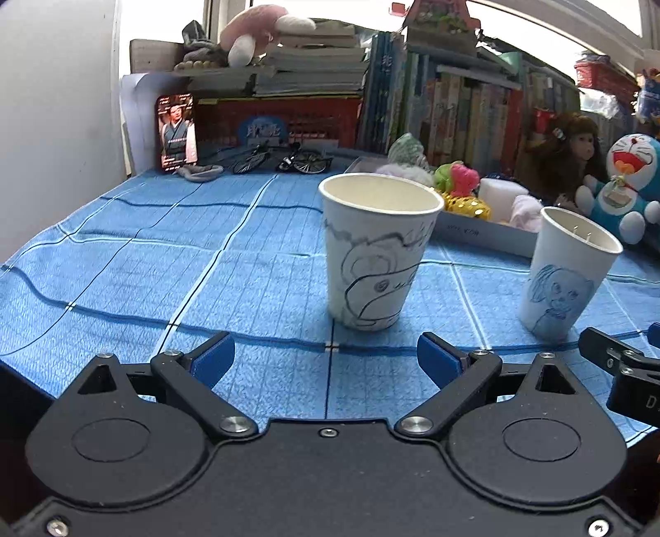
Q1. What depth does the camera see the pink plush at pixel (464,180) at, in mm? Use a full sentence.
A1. The photo places the pink plush at pixel (464,180) at a depth of 370 mm.

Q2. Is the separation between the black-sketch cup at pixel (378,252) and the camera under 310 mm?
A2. Yes

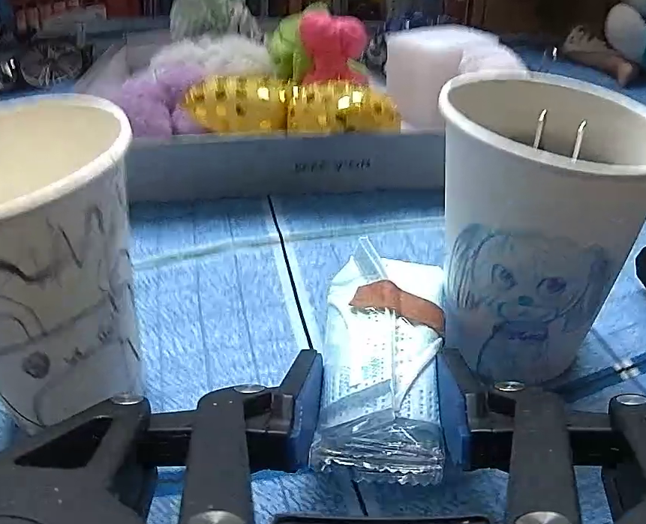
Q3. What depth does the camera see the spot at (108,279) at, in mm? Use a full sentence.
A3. The photo places the spot at (108,279) at a depth of 143 mm.

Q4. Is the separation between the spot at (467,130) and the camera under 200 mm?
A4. Yes

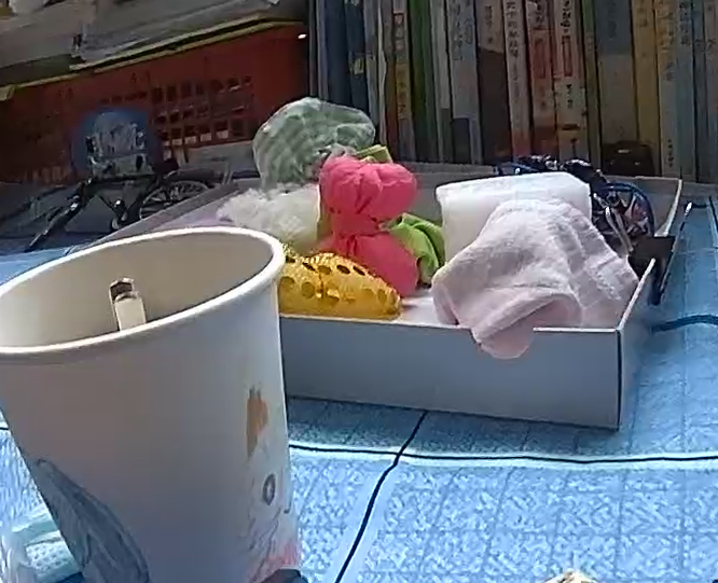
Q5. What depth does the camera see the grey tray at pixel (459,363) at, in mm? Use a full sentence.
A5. The photo places the grey tray at pixel (459,363) at a depth of 266 mm.

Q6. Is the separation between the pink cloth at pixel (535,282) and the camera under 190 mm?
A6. No

